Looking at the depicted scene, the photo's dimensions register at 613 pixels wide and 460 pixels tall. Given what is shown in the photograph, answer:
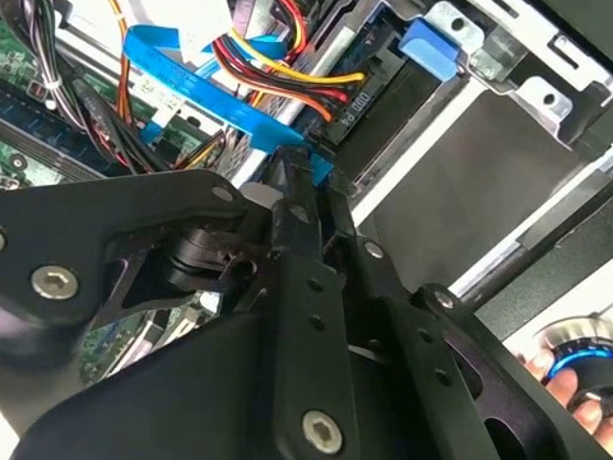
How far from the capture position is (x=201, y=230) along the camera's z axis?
10.4 centimetres

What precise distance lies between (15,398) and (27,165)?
0.297m

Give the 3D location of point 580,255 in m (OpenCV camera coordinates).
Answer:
(0.083, 0.008, 0.159)

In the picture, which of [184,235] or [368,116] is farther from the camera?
[368,116]

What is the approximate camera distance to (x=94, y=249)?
0.076 meters

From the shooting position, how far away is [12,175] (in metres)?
0.317

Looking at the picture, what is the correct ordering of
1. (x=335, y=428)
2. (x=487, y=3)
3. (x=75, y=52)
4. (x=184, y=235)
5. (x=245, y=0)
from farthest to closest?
1. (x=75, y=52)
2. (x=245, y=0)
3. (x=487, y=3)
4. (x=184, y=235)
5. (x=335, y=428)

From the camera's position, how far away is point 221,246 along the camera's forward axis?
0.355 ft

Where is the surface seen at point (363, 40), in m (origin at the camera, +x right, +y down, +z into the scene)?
(0.017, -0.056, 0.149)

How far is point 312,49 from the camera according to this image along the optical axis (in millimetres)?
185

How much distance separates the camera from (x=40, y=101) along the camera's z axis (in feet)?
0.925

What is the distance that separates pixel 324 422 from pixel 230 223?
56 millimetres

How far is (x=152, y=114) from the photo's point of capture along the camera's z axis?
25.4 centimetres

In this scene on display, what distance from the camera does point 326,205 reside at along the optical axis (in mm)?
145

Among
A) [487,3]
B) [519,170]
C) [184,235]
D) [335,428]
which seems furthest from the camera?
[519,170]

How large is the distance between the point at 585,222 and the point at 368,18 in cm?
8.7

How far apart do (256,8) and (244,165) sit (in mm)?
127

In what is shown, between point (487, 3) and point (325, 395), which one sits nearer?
point (325, 395)

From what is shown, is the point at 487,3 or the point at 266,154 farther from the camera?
the point at 266,154

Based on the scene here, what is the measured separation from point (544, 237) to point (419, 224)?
0.098m

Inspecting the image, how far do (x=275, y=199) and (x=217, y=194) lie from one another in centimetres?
2.2

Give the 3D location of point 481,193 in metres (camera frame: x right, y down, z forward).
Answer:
(0.073, -0.016, 0.218)

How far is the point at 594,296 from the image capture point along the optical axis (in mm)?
402
